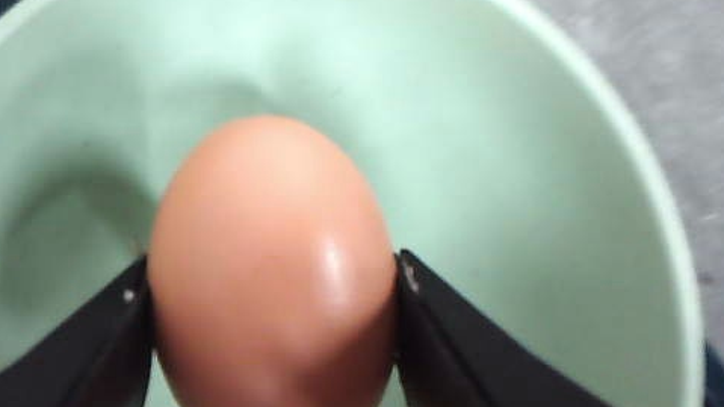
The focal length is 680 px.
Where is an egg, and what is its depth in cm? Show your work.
Position in the image: (272, 262)
Endpoints: (151, 294), (393, 294)
Size in the image = 393 − 151 = 242 px
Physical size ≈ 3.8 cm
Depth = focal length × physical size / size in the image = 680 × 3.8 / 242 = 10.7 cm
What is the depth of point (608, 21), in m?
0.211
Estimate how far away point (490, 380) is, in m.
0.084
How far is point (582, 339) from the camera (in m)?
0.134
